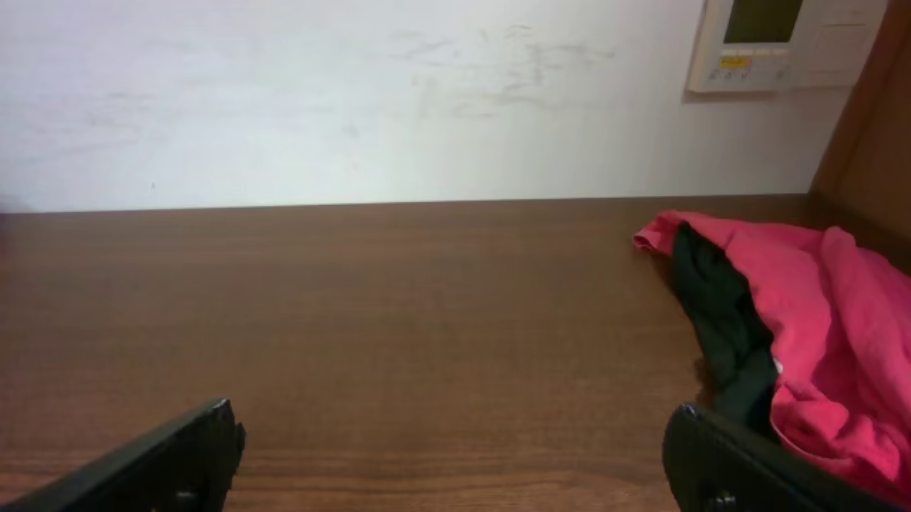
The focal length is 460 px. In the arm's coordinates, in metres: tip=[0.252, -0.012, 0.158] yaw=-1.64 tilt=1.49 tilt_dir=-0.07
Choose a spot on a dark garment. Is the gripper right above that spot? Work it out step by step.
Dark garment: pixel (709, 283)
Where the gripper would land: below the picture
Gap right in the picture ≈ 0.219 m
Gap up in the picture ≈ 0.271 m
Picture right, in the arm's axes = (cos(yaw), sin(yaw)) = (cos(-1.64), sin(-1.64)) = (-0.069, -0.998)
Picture up, in the arm's axes = (-sin(yaw), cos(yaw)) = (0.998, -0.069)
Move = gap right · picture right + gap up · picture up = 0.219 · (-0.069, -0.998) + 0.271 · (0.998, -0.069) = (0.255, -0.237) m
New position = tip + move = (0.252, -0.012) + (0.255, -0.237) = (0.507, -0.249) m
Length of the move = √(0.255² + (-0.237)²) = 0.348 m
Lined up (within 0.02 m)? 0.348 ≥ 0.02, so no
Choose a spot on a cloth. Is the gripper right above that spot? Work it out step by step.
Cloth: pixel (830, 290)
Where the gripper would land: below the picture
Gap right in the picture ≈ 0.298 m
Gap up in the picture ≈ 0.241 m
Picture right, in the arm's axes = (cos(yaw), sin(yaw)) = (cos(-1.64), sin(-1.64)) = (-0.069, -0.998)
Picture up, in the arm's axes = (-sin(yaw), cos(yaw)) = (0.998, -0.069)
Move = gap right · picture right + gap up · picture up = 0.298 · (-0.069, -0.998) + 0.241 · (0.998, -0.069) = (0.220, -0.314) m
New position = tip + move = (0.252, -0.012) + (0.220, -0.314) = (0.472, -0.326) m
Length of the move = √(0.220² + (-0.314)²) = 0.383 m
Lined up (within 0.02 m)? 0.383 ≥ 0.02, so no
